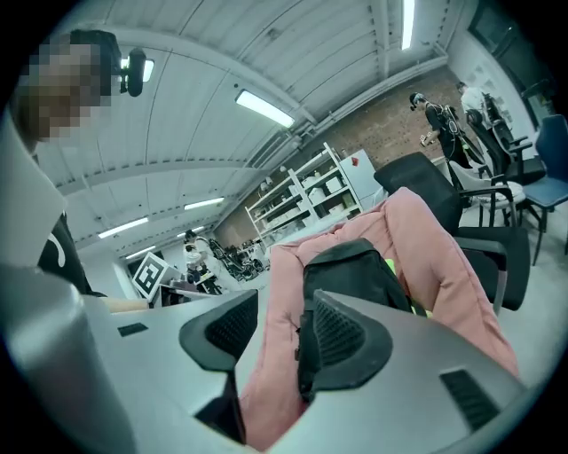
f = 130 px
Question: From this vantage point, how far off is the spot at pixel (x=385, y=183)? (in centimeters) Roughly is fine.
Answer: I'd estimate 53 cm.

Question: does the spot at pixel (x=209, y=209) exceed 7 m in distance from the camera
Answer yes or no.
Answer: no

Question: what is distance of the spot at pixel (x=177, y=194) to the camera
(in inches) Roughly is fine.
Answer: Around 118 in.

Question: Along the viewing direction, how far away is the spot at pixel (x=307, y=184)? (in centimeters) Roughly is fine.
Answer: The spot at pixel (x=307, y=184) sits about 304 cm away.

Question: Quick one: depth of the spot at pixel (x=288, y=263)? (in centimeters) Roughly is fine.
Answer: Estimated at 56 cm.

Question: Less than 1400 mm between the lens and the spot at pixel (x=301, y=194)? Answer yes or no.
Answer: no

